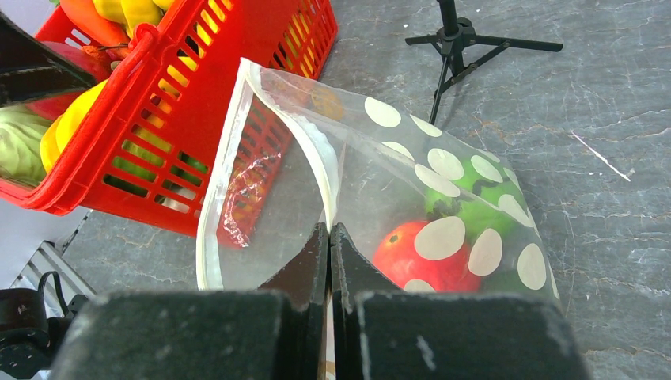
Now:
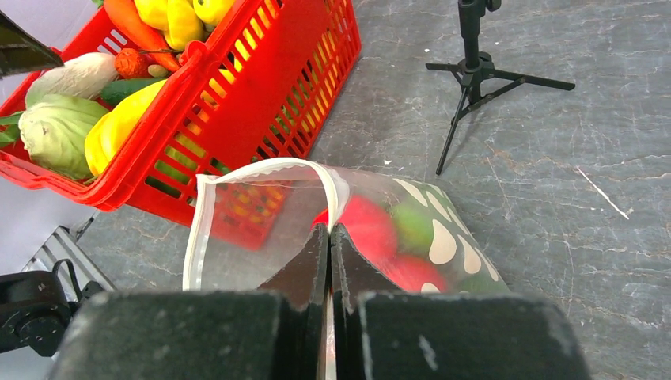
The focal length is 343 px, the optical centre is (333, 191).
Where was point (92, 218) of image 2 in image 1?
[77, 230]
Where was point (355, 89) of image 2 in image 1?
[334, 73]
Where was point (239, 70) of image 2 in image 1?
[201, 56]
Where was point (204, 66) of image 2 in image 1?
[157, 51]
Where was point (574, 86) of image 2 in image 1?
[562, 47]
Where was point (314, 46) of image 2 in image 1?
[285, 28]
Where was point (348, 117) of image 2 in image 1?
hidden
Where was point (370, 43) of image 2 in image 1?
[347, 24]
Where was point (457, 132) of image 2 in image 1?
[442, 106]
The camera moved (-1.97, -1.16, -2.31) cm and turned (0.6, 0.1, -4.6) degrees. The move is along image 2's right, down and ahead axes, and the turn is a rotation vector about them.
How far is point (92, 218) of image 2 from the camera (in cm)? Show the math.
In image 1: (77, 230)
Lens distortion: small
With the camera's turn undone = (77, 230) rotated by (-0.6, -0.1, 4.6) degrees = (73, 213)
Disparity in x = 73 - 92 = -19 px
Pixels from centre = 73 - 333 = -260 px
Depth = (focal length * move right - pixels from centre * move ahead) / disparity = (343 * (-1.97) - (-260) * (-2.31)) / (-19) = (-675.71 - 600.6) / (-19) = -1276.31 / (-19) = 67.2 cm
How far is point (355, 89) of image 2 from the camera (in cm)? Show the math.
In image 1: (334, 73)
Lens distortion: small
With the camera's turn undone = (334, 73) rotated by (-0.6, -0.1, 4.6) degrees = (343, 77)
Disparity in x = 343 - 355 = -12 px
Pixels from centre = 343 - 333 = 10 px
Depth = (focal length * move right - pixels from centre * move ahead) / disparity = (343 * (-1.97) - 10 * (-2.31)) / (-12) = (-675.71 - (-23.1)) / (-12) = -652.61 / (-12) = 54.4 cm
